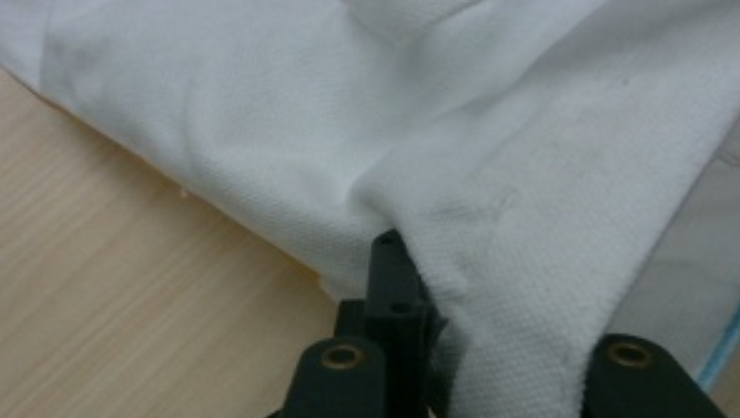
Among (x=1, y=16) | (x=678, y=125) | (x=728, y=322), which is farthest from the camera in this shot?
(x=1, y=16)

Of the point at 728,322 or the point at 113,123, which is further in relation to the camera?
the point at 113,123

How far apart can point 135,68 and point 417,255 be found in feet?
0.43

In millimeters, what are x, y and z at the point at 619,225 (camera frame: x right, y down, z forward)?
(36, 2, 76)

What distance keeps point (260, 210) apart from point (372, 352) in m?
0.07

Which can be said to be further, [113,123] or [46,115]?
[46,115]

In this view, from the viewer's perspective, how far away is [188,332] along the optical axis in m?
0.17

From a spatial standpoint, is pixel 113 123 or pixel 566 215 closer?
pixel 566 215

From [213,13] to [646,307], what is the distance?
16.1cm

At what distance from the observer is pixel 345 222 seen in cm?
11.7

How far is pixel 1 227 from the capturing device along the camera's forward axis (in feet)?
0.72

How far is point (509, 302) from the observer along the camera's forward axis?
0.08 metres

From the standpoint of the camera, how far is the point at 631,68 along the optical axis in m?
0.09

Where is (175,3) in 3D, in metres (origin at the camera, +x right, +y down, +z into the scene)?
(-0.065, -0.070, 0.191)

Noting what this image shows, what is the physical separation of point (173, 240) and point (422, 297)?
0.14 m

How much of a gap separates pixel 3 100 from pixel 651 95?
284mm

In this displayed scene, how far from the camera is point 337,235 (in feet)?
0.38

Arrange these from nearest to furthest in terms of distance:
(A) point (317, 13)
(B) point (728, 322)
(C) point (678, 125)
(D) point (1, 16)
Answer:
(C) point (678, 125) < (B) point (728, 322) < (A) point (317, 13) < (D) point (1, 16)

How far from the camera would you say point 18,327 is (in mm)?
190

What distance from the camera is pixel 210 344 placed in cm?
16.9

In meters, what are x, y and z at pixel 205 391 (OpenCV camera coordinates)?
(-0.048, 0.054, 0.161)

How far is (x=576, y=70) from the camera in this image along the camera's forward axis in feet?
0.31

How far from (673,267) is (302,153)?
107mm
